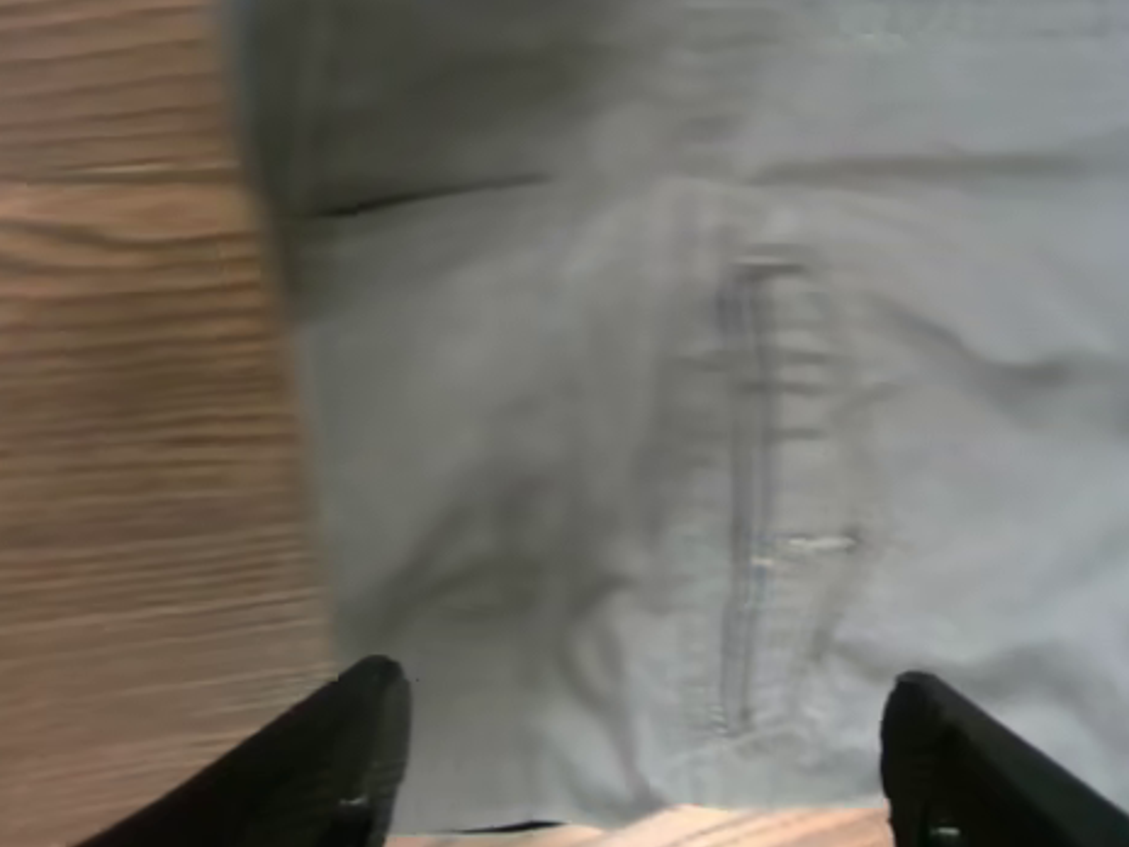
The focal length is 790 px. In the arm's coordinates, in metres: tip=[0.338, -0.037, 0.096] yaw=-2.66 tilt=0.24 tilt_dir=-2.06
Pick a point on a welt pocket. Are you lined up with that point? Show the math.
Welt pocket: at (750, 490)
Going straight down, the gripper lands at: (561, 424)
Error right in the picture ≈ 0.050 m
Error up in the picture ≈ -0.021 m
Picture right, in the arm's axes = (cos(yaw), sin(yaw)) = (cos(-2.66), sin(-2.66)) = (-0.886, -0.463)
Picture up, in the arm's axes = (-sin(yaw), cos(yaw)) = (0.463, -0.886)
Move = error right * picture right + error up * picture up = 0.050 * (-0.886, -0.463) + (-0.021) * (0.463, -0.886) = (-0.054, -0.005) m
New position = tip + move = (0.338, -0.037) + (-0.054, -0.005) = (0.284, -0.042) m
Distance to move = sqrt((-0.054)^2 + (-0.005)^2) = 0.054 m
Lined up (within 0.02 m)? 0.054 >= 0.02, so no
